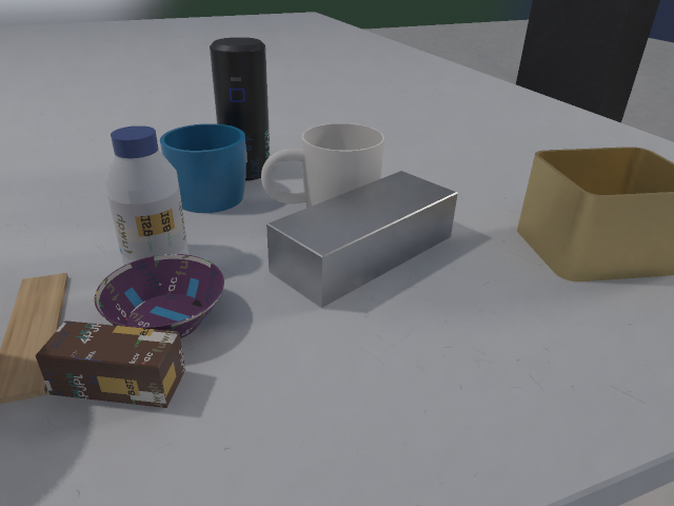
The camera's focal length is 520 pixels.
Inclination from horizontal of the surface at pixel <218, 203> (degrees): 80
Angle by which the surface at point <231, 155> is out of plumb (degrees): 1
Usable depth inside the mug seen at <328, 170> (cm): 6.6
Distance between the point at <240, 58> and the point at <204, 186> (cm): 12.4
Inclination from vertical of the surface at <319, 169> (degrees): 1
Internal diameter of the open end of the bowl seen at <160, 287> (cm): 8.0
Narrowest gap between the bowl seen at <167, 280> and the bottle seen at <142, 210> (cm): 1.2
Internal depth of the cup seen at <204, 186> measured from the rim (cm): 5.9
